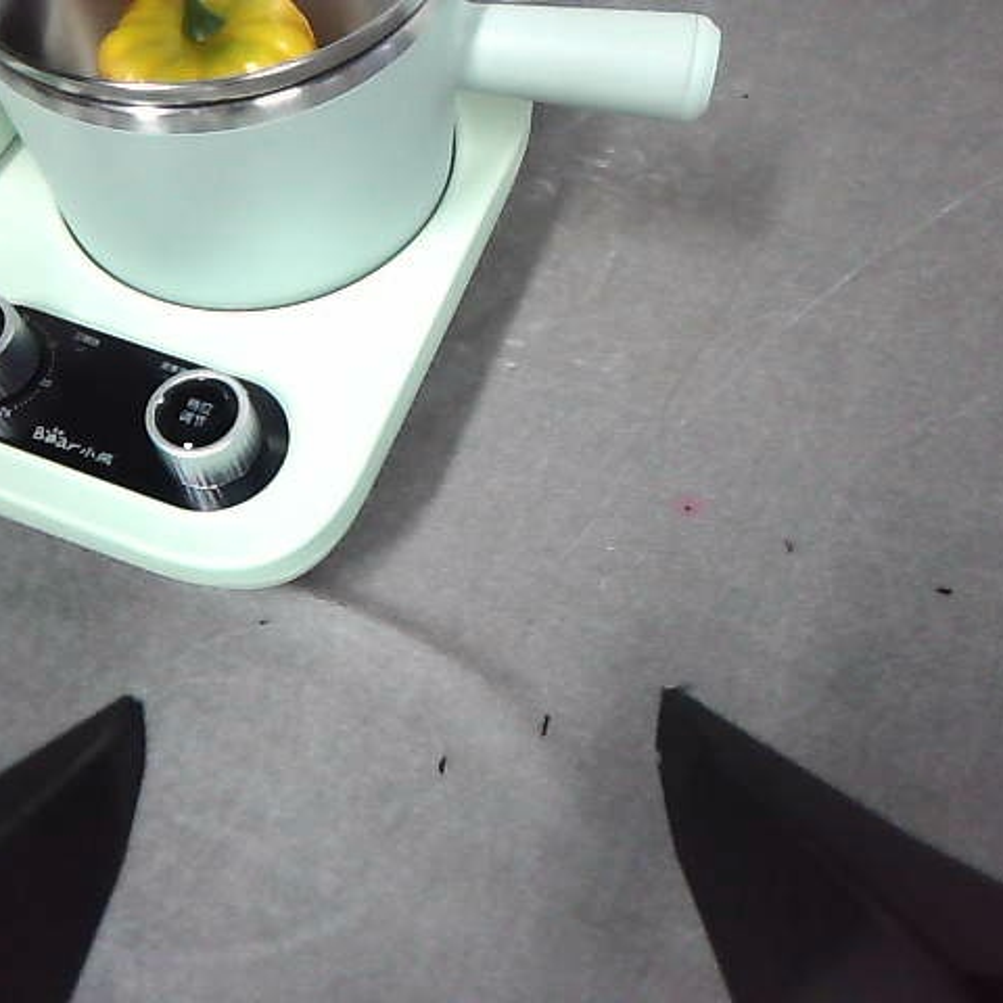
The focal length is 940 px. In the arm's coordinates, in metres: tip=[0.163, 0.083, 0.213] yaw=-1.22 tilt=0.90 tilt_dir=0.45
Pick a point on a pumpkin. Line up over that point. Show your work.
Pumpkin: at (203, 34)
Going straight down, the gripper lands at: (465, 911)
Offset right in the picture ≈ -0.077 m
Offset up in the picture ≈ 0.258 m
Picture right, in the arm's axes = (cos(yaw), sin(yaw)) = (cos(-1.22), sin(-1.22)) = (0.344, -0.939)
Picture up, in the arm's axes = (-sin(yaw), cos(yaw)) = (0.939, 0.344)
Move = offset right * picture right + offset up * picture up = -0.077 * (0.344, -0.939) + 0.258 * (0.939, 0.344) = (0.216, 0.161) m
Target = tip + move = (0.163, 0.083) + (0.216, 0.161) = (0.379, 0.244) m
Length of the move = sqrt(0.216^2 + 0.161^2) = 0.269 m
Lined up before the move (within 0.02 m)? 0.269 >= 0.02, so no
